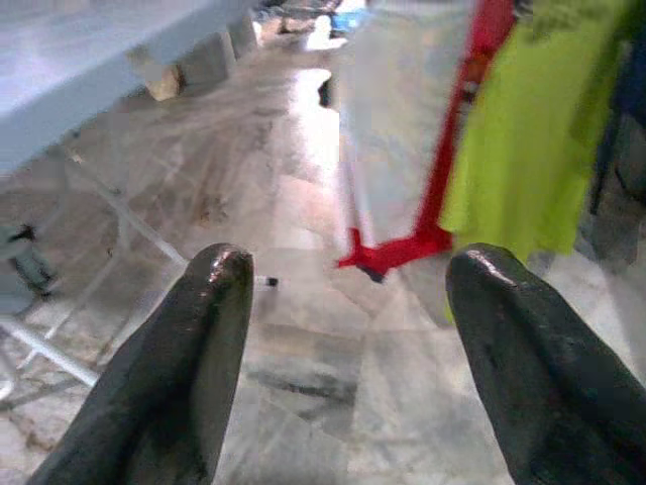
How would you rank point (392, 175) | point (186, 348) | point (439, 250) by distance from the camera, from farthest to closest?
point (439, 250) > point (392, 175) > point (186, 348)

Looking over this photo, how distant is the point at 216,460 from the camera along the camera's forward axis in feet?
0.26

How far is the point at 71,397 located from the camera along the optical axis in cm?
94.7

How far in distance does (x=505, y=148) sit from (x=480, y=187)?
5.9cm

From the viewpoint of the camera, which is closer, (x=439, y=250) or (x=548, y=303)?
(x=548, y=303)

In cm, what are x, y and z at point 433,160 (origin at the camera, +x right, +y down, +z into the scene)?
(17.3, -13.0, 65.7)

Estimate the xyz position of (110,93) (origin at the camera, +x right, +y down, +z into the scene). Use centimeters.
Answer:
(-23.0, -15.8, 43.6)

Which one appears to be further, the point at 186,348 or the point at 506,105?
the point at 506,105

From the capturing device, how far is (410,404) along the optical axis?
0.84 m

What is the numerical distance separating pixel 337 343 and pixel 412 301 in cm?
21.6

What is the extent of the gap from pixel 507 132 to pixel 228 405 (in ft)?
1.72

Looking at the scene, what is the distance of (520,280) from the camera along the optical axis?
0.08 metres

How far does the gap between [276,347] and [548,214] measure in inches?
25.97

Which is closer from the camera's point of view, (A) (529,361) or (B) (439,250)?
(A) (529,361)

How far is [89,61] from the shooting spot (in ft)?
1.51

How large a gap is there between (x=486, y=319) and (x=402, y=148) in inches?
21.55

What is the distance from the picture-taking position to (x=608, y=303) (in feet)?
3.05

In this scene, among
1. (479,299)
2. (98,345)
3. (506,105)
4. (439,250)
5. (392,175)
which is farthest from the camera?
(98,345)

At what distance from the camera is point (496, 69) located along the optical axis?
1.516ft

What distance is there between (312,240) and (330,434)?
56.0 centimetres

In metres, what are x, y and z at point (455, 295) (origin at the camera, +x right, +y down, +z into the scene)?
(0.031, 0.013, 0.098)

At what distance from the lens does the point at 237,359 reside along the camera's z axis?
94 millimetres

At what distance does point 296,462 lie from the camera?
79.6 centimetres
